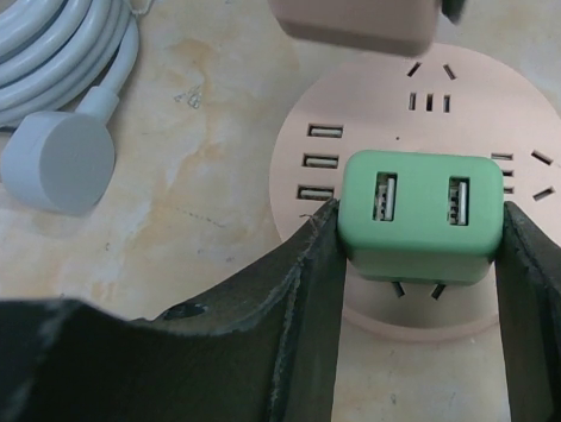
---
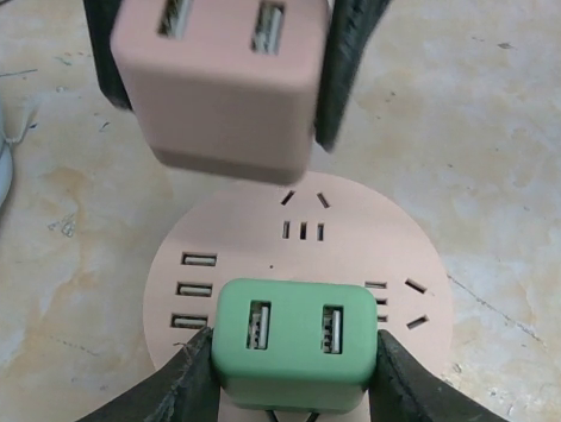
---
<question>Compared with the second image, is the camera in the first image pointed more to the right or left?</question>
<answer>Left.</answer>
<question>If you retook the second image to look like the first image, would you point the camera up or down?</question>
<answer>Down.</answer>
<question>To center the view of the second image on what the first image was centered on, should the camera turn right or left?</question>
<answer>Left.</answer>
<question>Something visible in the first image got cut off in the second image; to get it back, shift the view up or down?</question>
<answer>Down.</answer>
